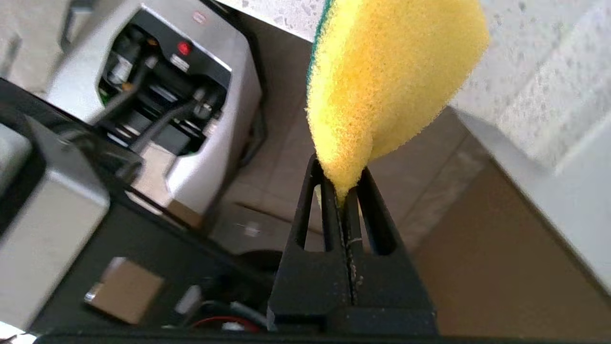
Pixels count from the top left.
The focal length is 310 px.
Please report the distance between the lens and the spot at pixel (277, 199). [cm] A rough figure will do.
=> It's about 114 centimetres away.
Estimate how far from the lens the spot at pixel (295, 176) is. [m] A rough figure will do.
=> Looks like 1.10 metres.
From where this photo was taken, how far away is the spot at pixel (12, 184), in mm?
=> Depth: 250 millimetres.
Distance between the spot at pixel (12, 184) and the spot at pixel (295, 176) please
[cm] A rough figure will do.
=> Just about 88 centimetres.
